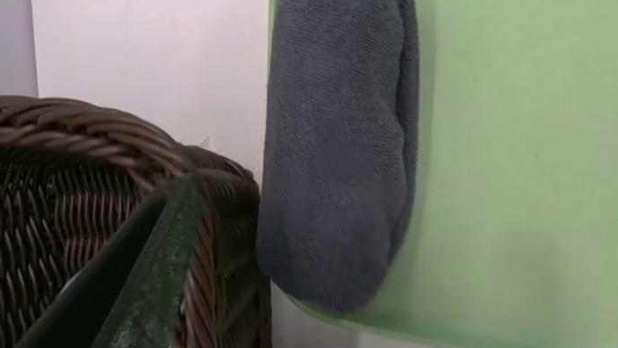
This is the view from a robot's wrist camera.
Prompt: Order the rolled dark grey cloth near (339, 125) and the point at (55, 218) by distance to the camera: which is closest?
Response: the rolled dark grey cloth near (339, 125)

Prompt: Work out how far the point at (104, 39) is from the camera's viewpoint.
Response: 12.7 inches

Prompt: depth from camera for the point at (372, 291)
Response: 8.8 inches

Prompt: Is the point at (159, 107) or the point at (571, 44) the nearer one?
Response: the point at (571, 44)

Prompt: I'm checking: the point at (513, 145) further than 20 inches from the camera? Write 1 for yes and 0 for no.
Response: 0

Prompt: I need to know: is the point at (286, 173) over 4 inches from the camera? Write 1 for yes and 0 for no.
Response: 1

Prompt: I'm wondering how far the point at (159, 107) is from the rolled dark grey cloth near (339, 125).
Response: 5.6 inches

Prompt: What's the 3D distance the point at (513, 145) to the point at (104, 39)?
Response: 8.8 inches

